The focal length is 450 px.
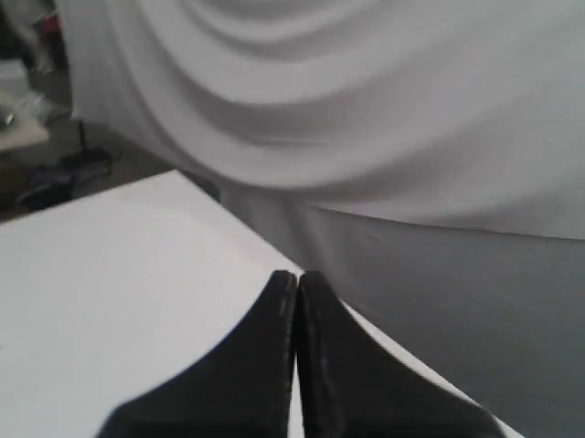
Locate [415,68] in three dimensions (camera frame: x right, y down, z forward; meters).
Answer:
(0.125, -0.133, 0.456)

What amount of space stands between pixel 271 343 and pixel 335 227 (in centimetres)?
55.4

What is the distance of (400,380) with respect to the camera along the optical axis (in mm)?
66

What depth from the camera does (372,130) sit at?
1.695ft

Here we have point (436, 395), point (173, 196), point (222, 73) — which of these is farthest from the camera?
point (173, 196)

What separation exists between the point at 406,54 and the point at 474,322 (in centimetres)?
32.3

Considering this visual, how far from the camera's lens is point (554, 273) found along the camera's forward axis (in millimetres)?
454

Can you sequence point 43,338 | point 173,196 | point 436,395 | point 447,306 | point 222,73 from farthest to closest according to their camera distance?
point 173,196 > point 222,73 > point 447,306 > point 43,338 > point 436,395

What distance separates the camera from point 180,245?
0.61 meters

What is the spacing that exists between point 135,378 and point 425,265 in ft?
1.14

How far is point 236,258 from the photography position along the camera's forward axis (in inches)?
23.29

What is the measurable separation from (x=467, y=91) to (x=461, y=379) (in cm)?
37.6

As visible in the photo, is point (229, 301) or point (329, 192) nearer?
point (229, 301)

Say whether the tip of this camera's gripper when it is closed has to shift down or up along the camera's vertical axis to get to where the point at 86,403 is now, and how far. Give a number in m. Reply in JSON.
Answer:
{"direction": "down", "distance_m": 0.154}

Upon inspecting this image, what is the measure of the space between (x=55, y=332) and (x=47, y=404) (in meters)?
0.09

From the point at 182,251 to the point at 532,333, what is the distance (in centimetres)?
42.9

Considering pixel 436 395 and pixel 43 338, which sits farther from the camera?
pixel 43 338

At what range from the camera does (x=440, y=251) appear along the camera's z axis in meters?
0.53

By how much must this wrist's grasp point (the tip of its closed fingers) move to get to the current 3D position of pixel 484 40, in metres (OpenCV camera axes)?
(0.172, -0.177, 0.287)

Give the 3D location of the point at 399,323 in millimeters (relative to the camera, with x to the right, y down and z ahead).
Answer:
(150, 171, 627)

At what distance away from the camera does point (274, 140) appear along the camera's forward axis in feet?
2.04

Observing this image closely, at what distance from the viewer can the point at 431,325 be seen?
58.9cm

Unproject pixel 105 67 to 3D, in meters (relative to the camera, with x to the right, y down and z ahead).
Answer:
(-0.345, -0.248, 0.843)

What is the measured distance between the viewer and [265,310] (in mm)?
91

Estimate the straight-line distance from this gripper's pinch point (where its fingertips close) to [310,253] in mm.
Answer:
573

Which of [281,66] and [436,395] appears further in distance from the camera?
[281,66]

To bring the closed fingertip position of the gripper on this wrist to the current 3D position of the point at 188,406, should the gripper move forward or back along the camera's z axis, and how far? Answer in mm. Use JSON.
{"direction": "back", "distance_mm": 65}
